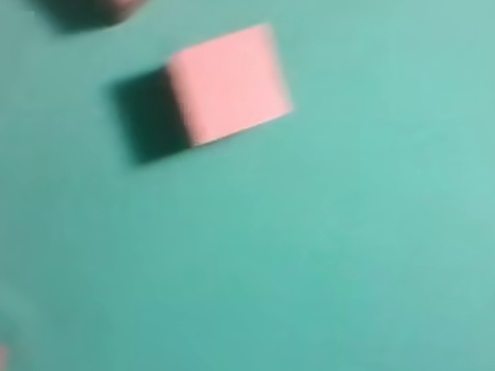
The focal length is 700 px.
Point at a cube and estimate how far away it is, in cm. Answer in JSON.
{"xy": [230, 90], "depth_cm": 23.4}
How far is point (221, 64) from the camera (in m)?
0.232
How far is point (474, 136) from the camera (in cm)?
29.0
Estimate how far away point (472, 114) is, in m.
0.289
